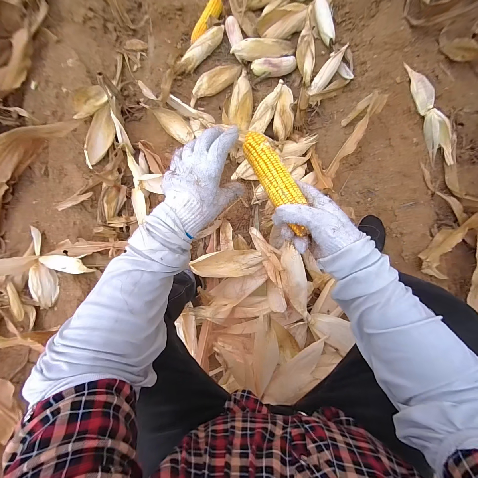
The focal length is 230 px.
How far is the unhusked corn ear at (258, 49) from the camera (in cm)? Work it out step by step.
Edges: (230, 53), (291, 43)
Actual size ≈ 23.1 cm
Size in the image = √((291 - 230)² + (53 - 43)²) = 62 px
Depth = focal length × actual size / size in the image = 230 × 23.1 / 62 = 85.7 cm
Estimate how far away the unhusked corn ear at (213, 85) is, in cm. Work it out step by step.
Edges: (191, 94), (241, 66)
Actual size ≈ 21.9 cm
Size in the image = √((241 - 191)² + (94 - 66)²) = 57 px
Depth = focal length × actual size / size in the image = 230 × 21.9 / 57 = 88.4 cm
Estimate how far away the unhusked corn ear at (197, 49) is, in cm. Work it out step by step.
Edges: (177, 72), (224, 28)
Actual size ≈ 25.2 cm
Size in the image = √((224 - 177)² + (72 - 28)²) = 64 px
Depth = focal length × actual size / size in the image = 230 × 25.2 / 64 = 90.6 cm
